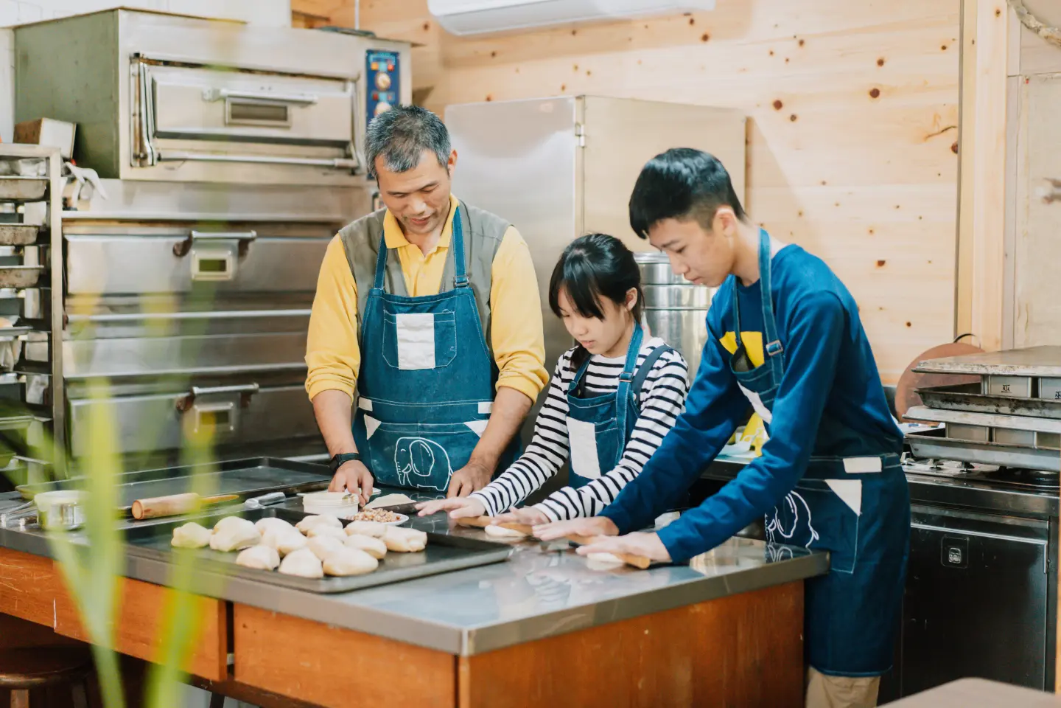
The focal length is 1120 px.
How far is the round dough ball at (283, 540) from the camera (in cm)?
167.7
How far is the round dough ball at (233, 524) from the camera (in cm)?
175.8
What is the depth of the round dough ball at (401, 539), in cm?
176.4
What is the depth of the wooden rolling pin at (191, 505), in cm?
197.4
